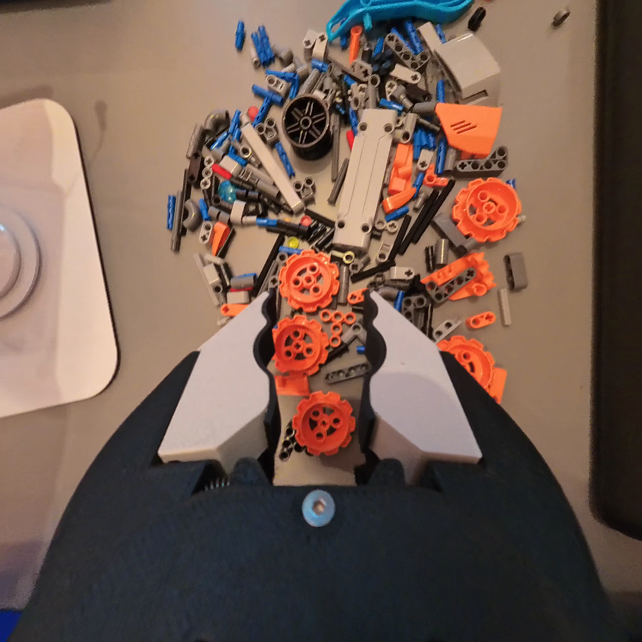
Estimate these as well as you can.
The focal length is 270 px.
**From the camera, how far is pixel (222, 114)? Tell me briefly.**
The estimated depth of pixel (222, 114) from the camera is 18.7 cm.

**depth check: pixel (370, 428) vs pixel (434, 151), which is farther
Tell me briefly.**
Of pixel (370, 428) and pixel (434, 151), the one farther from the camera is pixel (434, 151).

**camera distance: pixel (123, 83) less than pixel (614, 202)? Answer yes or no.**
no

